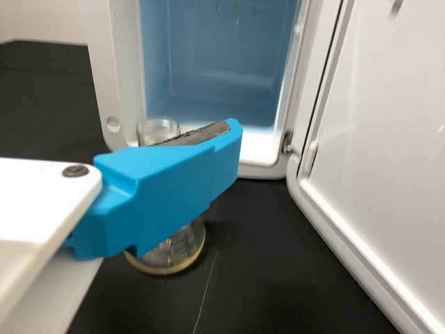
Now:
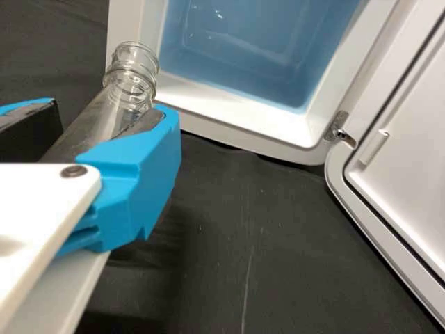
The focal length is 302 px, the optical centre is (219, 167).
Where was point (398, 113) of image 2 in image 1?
[320, 126]
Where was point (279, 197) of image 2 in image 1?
[246, 210]
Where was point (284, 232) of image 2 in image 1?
[247, 238]
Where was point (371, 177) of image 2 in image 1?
[314, 183]
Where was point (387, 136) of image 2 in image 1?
[317, 146]
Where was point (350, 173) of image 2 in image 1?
[300, 181]
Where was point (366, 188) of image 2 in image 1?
[314, 190]
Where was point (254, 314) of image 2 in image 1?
[214, 303]
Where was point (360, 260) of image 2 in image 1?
[316, 251]
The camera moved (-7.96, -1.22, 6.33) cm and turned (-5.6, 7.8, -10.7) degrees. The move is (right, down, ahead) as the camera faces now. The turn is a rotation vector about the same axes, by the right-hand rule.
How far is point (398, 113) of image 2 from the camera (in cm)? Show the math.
In image 1: (320, 126)
Lens distortion: small
Corrected for the turn = (320, 126) rotated by (5.6, -7.8, 10.7) degrees = (286, 113)
Parallax in x = 286 - 398 = -112 px
Pixels from centre = 286 - 219 = 67 px
Depth = (focal length · move right - pixels from centre · move ahead) / parallax = (302 · (-7.96) - 67 · 6.33) / (-112) = (-2403.92 - 424.11) / (-112) = -2828.03 / (-112) = 25.3 cm
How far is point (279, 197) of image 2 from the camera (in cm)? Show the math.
In image 1: (246, 210)
Lens distortion: small
Corrected for the turn = (246, 210) rotated by (5.6, -7.8, 10.7) degrees = (199, 181)
Parallax in x = 199 - 279 = -80 px
Pixels from centre = 199 - 219 = -20 px
Depth = (focal length · move right - pixels from centre · move ahead) / parallax = (302 · (-7.96) - (-20) · 6.33) / (-80) = (-2403.92 - (-126.6)) / (-80) = -2277.32 / (-80) = 28.5 cm
